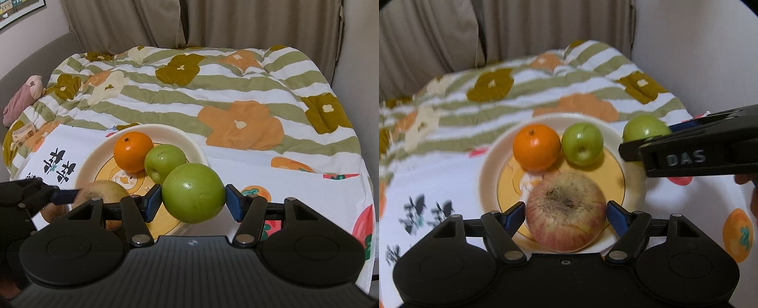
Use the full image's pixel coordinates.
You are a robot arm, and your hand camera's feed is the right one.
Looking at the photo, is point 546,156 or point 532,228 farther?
point 546,156

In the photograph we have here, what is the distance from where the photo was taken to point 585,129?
0.208 metres

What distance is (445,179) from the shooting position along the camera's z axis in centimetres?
23.8

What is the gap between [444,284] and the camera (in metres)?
0.037

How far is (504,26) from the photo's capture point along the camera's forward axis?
823 mm

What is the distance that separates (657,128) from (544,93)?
0.589 meters

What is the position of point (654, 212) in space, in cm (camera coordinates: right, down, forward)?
(11.2, 6.0, 19.6)

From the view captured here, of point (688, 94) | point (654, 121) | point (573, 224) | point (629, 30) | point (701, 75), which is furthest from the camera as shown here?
point (629, 30)

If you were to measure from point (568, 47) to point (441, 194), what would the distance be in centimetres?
108.6

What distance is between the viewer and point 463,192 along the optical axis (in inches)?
8.81

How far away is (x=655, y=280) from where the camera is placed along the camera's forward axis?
43 mm

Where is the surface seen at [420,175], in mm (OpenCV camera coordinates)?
(-271, 20, 246)

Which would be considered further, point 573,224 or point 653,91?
point 653,91

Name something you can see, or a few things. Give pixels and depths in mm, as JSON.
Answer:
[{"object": "cream plate", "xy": [487, 163], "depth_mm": 214}, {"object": "wall", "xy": [698, 59], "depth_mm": 554}, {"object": "large green apple", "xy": [644, 129], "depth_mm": 150}, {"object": "red-yellow apple", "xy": [566, 212], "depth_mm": 119}, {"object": "small green apple", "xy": [582, 143], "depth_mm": 207}]

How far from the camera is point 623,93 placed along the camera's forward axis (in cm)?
64.0

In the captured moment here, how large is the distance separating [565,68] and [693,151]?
2.933ft

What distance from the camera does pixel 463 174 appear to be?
0.245 meters

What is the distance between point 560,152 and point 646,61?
1.160 meters
